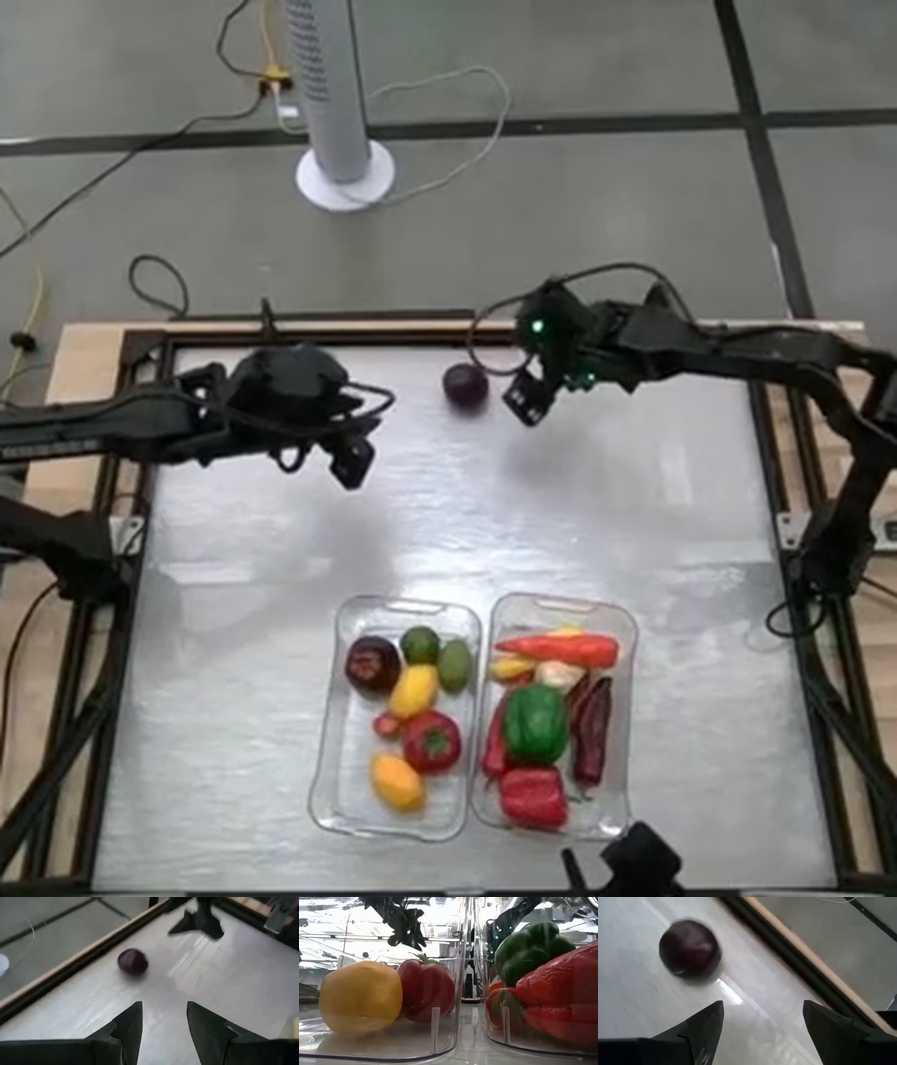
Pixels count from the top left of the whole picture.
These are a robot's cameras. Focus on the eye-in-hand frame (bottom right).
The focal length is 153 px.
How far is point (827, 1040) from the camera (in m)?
0.079
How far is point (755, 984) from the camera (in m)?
0.221
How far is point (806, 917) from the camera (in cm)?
132.8
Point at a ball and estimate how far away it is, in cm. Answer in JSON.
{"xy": [689, 944], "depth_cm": 16.3}
